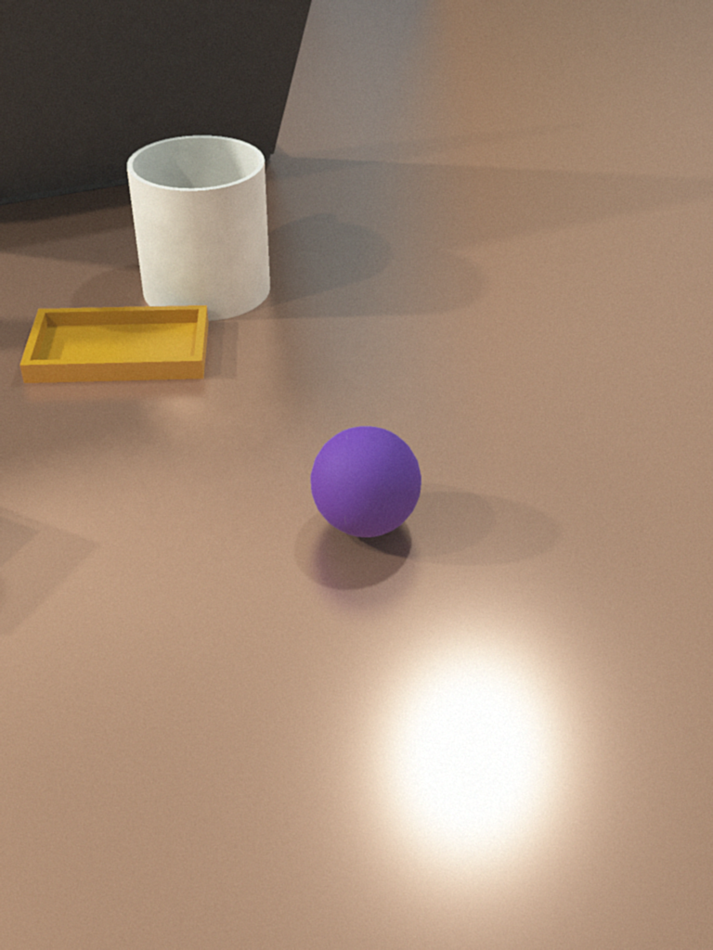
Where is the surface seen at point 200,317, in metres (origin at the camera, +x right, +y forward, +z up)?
(-0.102, 0.709, 0.103)

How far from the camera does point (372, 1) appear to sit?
1317mm

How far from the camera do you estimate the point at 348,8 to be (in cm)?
129.2

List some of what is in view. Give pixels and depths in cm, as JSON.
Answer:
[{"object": "tray", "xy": [116, 344], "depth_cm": 70.2}, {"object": "ball", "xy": [366, 481], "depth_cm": 52.7}]

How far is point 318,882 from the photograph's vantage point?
1.352 ft

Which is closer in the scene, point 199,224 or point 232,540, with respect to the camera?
point 232,540

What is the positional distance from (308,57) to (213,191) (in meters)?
0.550

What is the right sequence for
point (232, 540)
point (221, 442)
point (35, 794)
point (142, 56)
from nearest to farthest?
point (35, 794), point (232, 540), point (221, 442), point (142, 56)

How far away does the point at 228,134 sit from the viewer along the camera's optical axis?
2.910 ft

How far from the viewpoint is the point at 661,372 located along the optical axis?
68.8 cm

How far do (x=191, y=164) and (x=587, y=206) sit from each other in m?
0.325

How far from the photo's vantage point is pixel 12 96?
75.9 cm

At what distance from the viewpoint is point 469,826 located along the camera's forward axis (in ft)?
1.417

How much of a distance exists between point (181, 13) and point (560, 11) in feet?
2.295

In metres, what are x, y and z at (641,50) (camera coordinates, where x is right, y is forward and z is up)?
(0.310, 1.183, 0.463)

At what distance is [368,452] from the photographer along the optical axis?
53.1 centimetres

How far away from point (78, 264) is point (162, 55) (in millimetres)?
161

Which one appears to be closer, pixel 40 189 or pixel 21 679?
pixel 21 679
